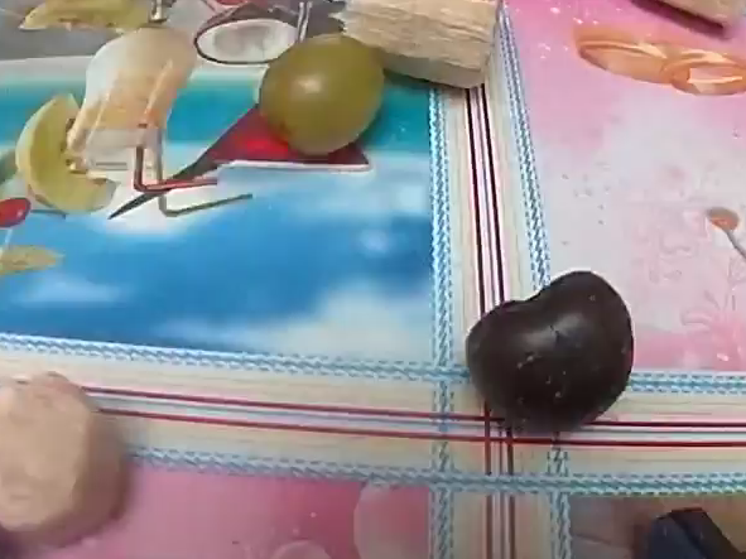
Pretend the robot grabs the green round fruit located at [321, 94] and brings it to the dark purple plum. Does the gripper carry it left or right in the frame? right
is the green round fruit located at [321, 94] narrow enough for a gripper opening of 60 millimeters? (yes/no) yes
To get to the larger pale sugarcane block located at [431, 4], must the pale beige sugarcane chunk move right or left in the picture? right
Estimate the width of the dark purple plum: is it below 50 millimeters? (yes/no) yes
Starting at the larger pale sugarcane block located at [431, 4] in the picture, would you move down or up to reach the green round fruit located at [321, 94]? down
